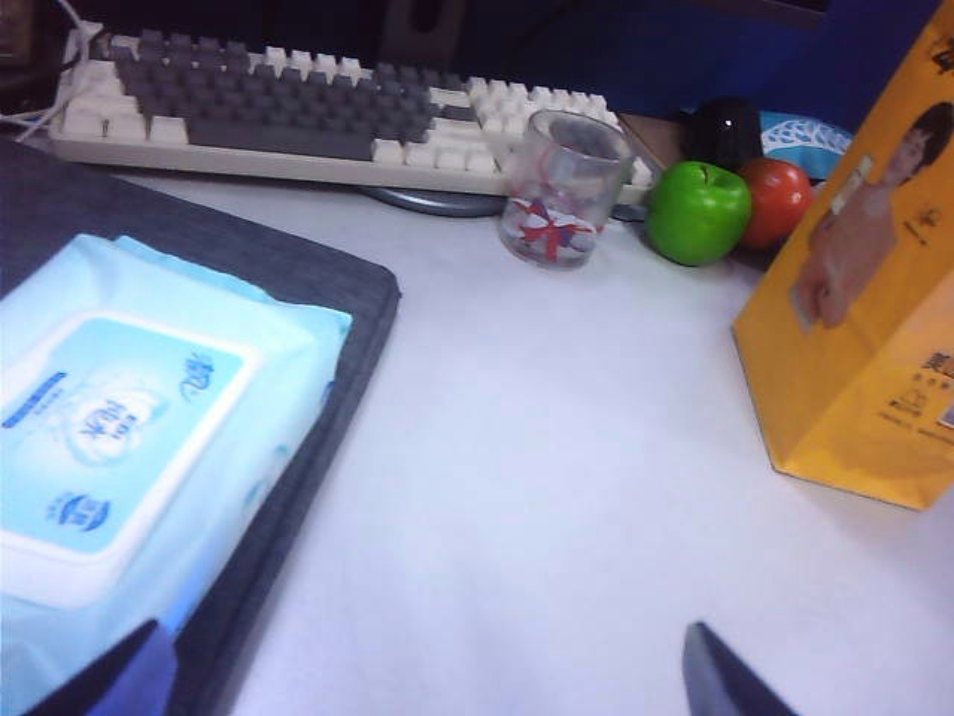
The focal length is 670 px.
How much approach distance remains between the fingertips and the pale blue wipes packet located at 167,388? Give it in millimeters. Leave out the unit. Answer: 133
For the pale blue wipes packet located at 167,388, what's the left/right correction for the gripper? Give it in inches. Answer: left by 4.0
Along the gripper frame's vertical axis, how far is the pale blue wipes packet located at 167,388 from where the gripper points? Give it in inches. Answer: down by 1.7
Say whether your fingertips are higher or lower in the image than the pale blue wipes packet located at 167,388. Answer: lower
